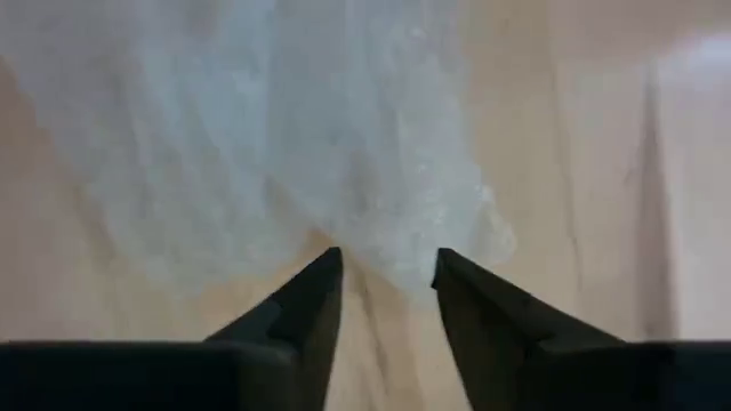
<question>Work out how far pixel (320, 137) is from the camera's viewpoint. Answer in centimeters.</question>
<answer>12.7</answer>
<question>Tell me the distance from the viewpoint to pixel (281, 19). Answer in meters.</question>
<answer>0.120</answer>
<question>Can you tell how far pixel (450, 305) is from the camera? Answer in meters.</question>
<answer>0.093</answer>
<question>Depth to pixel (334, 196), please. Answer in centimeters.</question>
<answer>13.0</answer>
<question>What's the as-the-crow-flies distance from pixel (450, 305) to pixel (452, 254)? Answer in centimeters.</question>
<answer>1.5</answer>
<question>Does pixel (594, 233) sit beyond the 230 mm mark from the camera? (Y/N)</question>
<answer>N</answer>
